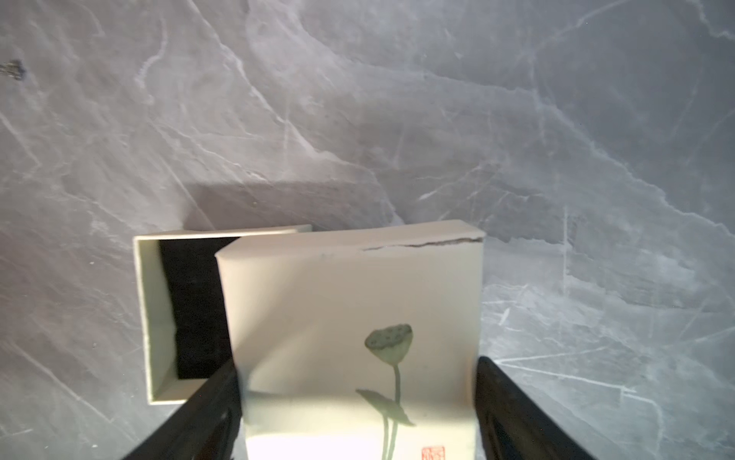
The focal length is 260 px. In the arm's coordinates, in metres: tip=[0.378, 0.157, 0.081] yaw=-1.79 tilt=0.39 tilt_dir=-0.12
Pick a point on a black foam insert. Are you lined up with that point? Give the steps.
Black foam insert: at (187, 256)
Where the gripper would land: (361, 371)
Offset right in the image ≈ -0.104 m
Offset up in the image ≈ 0.029 m
Image right, in the arm's axes = (cos(yaw), sin(yaw)) = (cos(-1.79), sin(-1.79)) = (-0.217, -0.976)
Image up, in the arm's axes = (-sin(yaw), cos(yaw)) = (0.976, -0.217)
Move = offset right × image right + offset up × image up = -0.104 × (-0.217, -0.976) + 0.029 × (0.976, -0.217) = (0.051, 0.095) m
New position = tip + move = (0.378, 0.157) + (0.051, 0.095) = (0.429, 0.252) m
Distance to move = √(0.051² + 0.095²) = 0.108 m
Lined up (within 0.02 m)? 0.108 ≥ 0.02, so no
